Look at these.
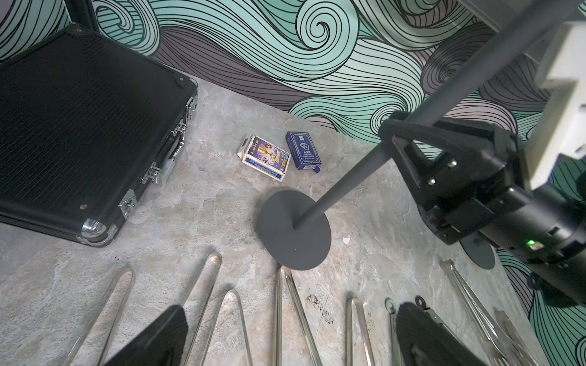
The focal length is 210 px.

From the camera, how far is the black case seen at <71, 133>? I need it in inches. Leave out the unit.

11.1

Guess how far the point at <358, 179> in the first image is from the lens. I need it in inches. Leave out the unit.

9.7

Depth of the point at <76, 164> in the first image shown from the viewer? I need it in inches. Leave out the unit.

10.5

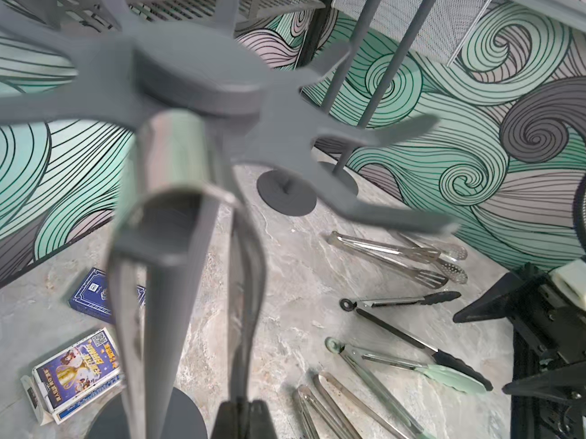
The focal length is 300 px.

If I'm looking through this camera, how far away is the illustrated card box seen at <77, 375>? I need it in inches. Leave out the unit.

12.6

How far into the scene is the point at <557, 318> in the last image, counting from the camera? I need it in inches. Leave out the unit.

14.5

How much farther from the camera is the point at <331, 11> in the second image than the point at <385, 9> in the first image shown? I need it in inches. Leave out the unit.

14.4

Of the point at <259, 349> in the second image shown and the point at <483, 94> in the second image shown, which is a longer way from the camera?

point at <483, 94> in the second image shown

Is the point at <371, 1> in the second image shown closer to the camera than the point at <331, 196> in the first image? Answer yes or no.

no

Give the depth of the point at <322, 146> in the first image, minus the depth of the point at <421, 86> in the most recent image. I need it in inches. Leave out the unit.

-9.0

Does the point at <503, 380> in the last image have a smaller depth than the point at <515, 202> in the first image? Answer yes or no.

no

